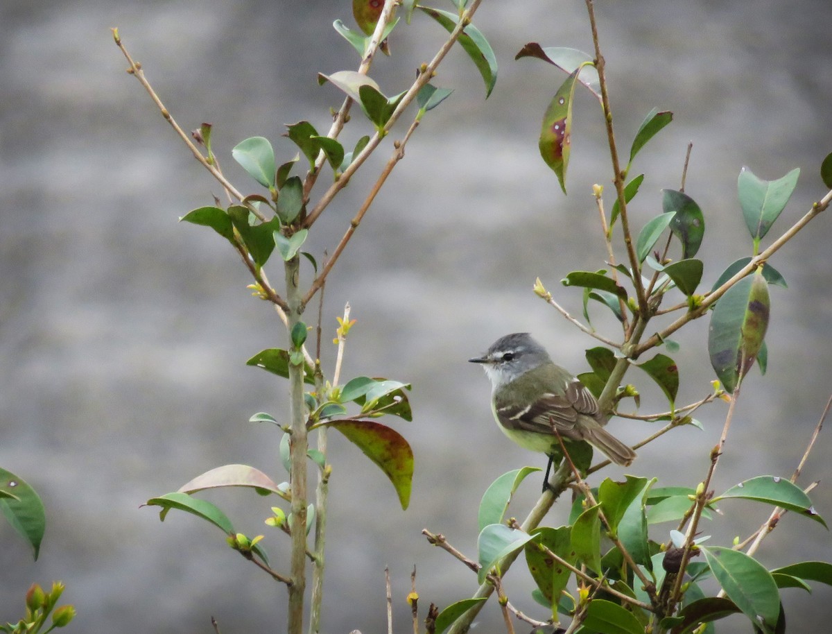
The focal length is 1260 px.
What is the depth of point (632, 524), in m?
0.51
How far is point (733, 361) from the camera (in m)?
0.47
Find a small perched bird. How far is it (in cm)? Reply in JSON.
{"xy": [543, 401], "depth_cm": 79.0}
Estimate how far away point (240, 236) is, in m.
0.50
